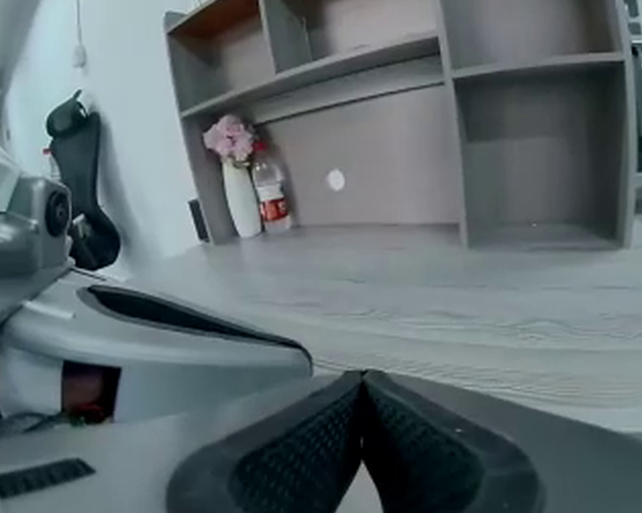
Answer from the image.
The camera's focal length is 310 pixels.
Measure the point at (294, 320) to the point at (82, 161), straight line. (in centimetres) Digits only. 147.9
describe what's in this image A closed black gripper points at a light wood-grain desk with grey shelving behind it, where a white vase of pink flowers stands beside a clear bottle with a red cap, with other robot hardware and a black chair at the left.
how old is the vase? Can't tell the vase's age from a photo.
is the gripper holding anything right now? No, the fingertips are closed together with nothing visible between them.
